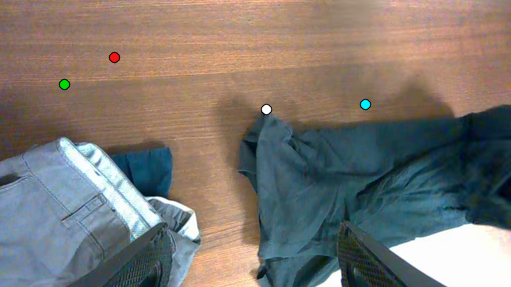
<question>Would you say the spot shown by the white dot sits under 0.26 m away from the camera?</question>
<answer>no</answer>
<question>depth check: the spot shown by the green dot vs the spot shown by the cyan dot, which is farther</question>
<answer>For the spot shown by the green dot versus the spot shown by the cyan dot, the deeper object is the spot shown by the cyan dot.</answer>
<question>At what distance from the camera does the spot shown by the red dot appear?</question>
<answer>In this image, the depth of the spot shown by the red dot is roughly 0.386 m.</answer>
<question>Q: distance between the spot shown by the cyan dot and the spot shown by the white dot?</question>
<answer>The distance separating the spot shown by the cyan dot and the spot shown by the white dot is roughly 0.194 m.</answer>
